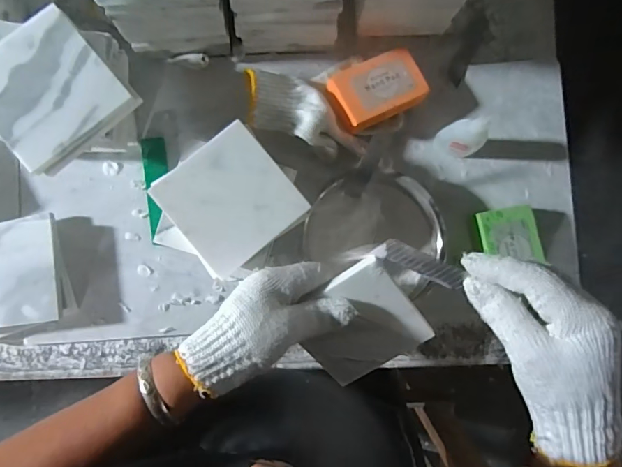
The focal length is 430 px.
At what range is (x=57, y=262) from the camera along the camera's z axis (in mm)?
431

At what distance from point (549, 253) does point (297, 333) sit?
32.7cm

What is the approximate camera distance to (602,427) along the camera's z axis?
0.881ft

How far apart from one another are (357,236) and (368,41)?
0.739ft

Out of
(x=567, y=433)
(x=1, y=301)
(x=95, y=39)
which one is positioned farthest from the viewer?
(x=1, y=301)

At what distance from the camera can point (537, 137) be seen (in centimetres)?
49.3

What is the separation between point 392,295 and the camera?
361 millimetres

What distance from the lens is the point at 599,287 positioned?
149.0cm

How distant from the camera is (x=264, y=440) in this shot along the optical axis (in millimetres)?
319

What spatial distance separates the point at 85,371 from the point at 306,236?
28.3 cm

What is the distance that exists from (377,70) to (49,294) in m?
0.40

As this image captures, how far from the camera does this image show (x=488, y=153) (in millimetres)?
498

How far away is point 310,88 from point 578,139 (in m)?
1.38

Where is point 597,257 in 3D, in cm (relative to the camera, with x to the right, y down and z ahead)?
(99.1, 8.3, 149.8)

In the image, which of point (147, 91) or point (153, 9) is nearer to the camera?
point (153, 9)

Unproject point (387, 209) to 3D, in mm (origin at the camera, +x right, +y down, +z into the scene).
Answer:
(80, -26, 454)

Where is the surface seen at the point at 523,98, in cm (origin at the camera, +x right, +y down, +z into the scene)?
(24.4, -15.5, 49.8)

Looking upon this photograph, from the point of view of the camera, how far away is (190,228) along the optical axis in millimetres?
369

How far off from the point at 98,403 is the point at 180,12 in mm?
340

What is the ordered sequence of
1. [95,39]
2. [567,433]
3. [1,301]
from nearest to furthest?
[567,433] < [95,39] < [1,301]

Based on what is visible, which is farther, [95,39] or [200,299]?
[200,299]

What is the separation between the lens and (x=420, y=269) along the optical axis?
33.3 centimetres

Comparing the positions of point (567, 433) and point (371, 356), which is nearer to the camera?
point (567, 433)
